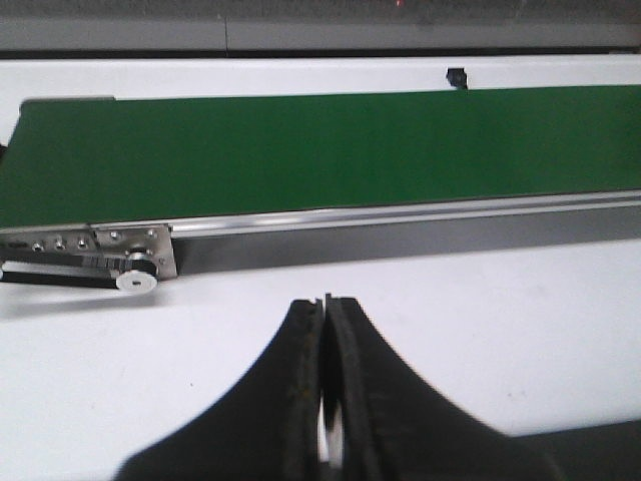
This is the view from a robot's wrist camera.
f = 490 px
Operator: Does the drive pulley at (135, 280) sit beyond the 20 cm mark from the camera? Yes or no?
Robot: Yes
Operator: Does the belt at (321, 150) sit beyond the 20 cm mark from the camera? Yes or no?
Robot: Yes
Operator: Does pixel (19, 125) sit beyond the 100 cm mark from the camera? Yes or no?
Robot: No
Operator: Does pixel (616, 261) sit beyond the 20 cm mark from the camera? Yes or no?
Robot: Yes
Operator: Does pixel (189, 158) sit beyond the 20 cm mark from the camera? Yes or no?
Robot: Yes
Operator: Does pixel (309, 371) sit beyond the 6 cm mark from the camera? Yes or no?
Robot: Yes
